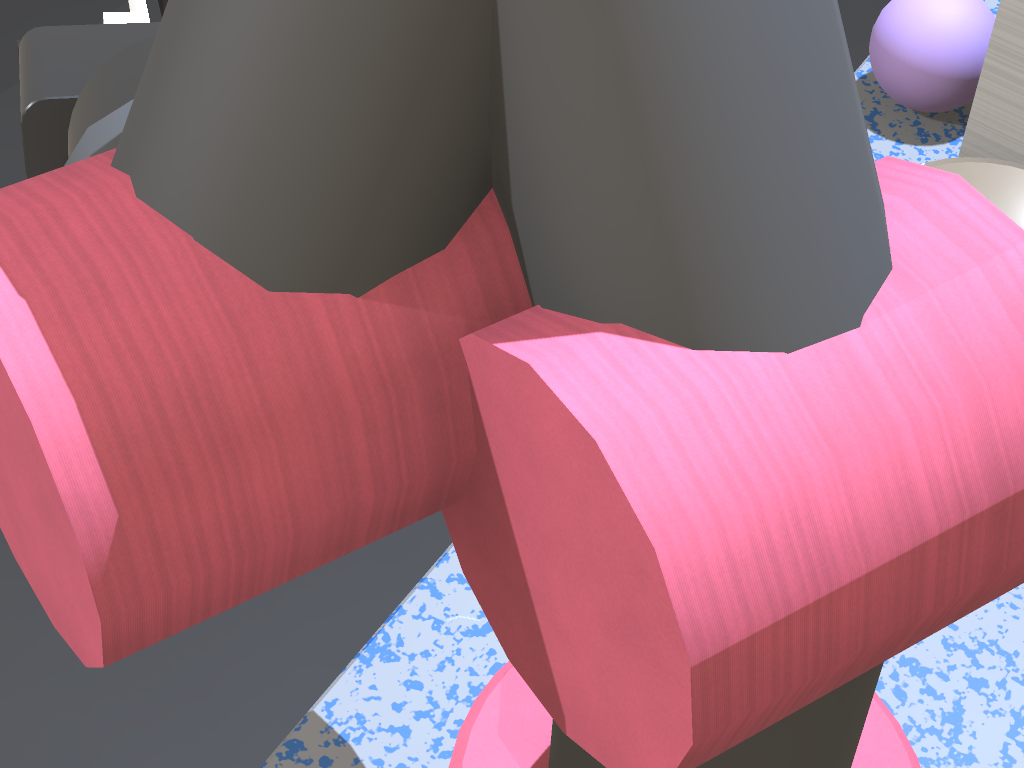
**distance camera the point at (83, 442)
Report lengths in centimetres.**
36.5 cm

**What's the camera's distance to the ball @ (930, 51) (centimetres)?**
76.5 cm

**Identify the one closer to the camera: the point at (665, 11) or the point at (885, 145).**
the point at (665, 11)

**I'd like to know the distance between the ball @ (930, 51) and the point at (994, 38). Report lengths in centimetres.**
4.8 cm

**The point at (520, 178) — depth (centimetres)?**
38.5 cm

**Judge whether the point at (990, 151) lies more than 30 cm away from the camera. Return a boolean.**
true

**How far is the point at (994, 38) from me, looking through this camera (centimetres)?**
72.0 cm

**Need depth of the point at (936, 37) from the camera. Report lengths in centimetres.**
76.3 cm

